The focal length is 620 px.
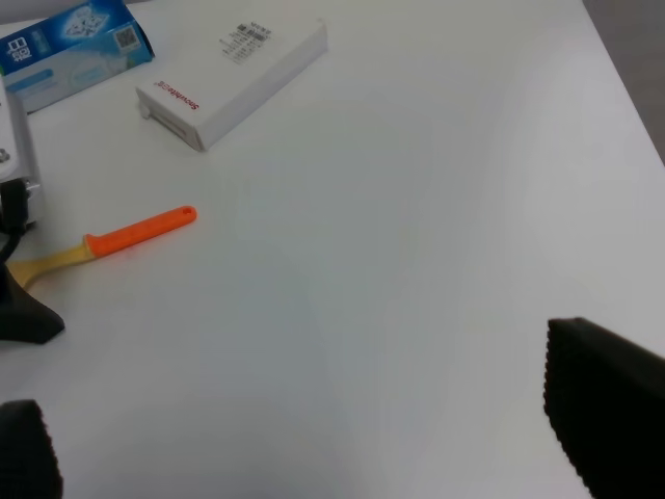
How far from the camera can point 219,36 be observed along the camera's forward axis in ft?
1.89

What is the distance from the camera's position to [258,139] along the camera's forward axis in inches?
20.86

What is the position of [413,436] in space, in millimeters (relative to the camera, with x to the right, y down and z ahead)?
(48, 105, 362)

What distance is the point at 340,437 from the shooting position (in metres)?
0.36

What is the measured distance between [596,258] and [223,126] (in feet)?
1.01

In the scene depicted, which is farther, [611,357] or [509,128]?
[509,128]

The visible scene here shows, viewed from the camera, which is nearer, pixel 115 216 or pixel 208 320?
pixel 208 320

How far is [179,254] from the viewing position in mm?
460

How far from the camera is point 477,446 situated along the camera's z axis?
0.35 m

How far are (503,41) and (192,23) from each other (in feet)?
1.00

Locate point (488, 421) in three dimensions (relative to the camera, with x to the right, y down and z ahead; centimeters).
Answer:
(9.2, 9.7, 36.4)

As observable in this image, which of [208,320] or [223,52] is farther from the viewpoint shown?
[223,52]

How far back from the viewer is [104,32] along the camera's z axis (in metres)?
0.56

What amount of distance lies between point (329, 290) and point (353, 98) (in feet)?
0.68

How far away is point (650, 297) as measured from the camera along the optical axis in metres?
0.41

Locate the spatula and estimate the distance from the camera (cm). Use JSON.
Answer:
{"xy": [134, 230], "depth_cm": 46.4}

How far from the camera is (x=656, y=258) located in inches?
16.76

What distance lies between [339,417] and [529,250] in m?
0.18
